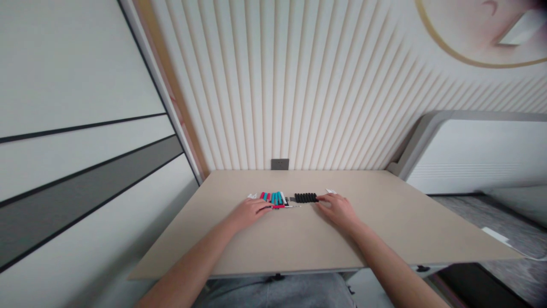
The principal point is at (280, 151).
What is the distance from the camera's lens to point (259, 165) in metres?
0.69

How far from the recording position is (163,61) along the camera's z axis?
0.41m

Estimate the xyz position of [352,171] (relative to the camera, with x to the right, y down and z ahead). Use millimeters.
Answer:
(399, 144, 747)

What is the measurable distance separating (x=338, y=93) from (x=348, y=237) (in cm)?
60.8

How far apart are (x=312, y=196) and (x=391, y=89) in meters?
0.60

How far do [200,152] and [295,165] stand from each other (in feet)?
1.52

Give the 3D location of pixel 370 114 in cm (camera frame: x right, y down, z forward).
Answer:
(37.3, -20.1, 56.2)

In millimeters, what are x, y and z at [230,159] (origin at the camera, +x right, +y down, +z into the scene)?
(-240, 53, 654)

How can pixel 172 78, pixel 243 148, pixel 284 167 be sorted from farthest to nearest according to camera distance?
pixel 284 167, pixel 243 148, pixel 172 78

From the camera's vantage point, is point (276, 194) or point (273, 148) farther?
point (273, 148)

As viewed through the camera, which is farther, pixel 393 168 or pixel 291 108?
pixel 393 168

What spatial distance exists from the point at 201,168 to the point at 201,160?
6.5cm

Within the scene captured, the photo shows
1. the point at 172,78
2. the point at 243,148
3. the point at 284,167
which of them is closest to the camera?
the point at 172,78

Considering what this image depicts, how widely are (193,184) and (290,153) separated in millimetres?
507

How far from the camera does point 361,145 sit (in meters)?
0.66

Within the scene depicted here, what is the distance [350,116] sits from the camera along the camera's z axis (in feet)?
1.82

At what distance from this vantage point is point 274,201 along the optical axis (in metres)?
0.48

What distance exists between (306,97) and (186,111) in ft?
1.48

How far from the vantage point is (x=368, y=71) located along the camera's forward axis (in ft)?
1.51

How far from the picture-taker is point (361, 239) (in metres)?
0.32

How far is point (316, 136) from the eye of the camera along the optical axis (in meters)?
0.60

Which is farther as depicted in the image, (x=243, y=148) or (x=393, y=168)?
(x=393, y=168)

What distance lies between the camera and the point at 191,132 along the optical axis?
55.5cm
